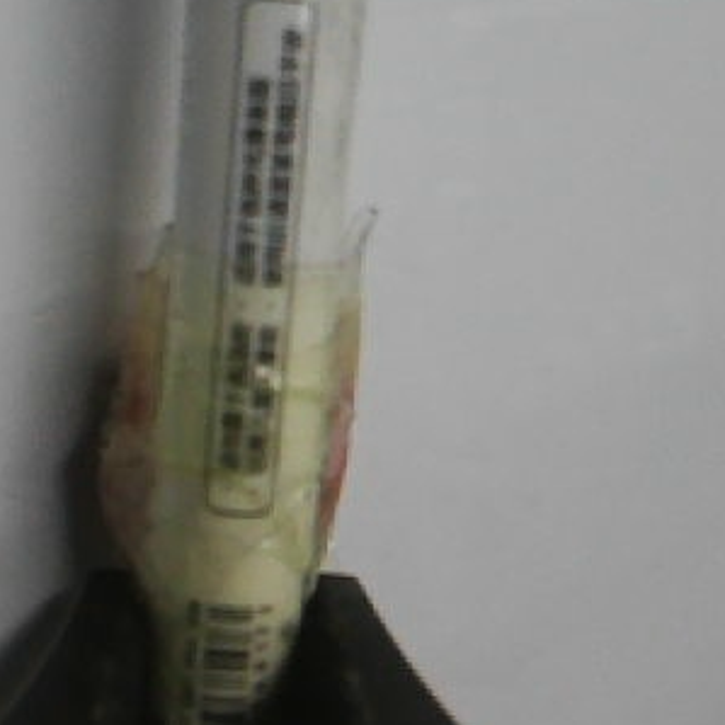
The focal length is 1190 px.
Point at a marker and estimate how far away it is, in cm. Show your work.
Pixel: (226, 444)
Edge pixels: (130, 349), (350, 382)
Apparent size = sqrt((350 - 130)^2 + (382 - 349)^2) = 222 px
Physical size ≈ 1.9 cm
Depth = focal length * physical size / apparent size = 1190 * 1.9 / 222 = 10.2 cm
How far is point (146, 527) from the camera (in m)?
0.099
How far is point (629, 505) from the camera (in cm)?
15.6
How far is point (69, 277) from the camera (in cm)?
10.8
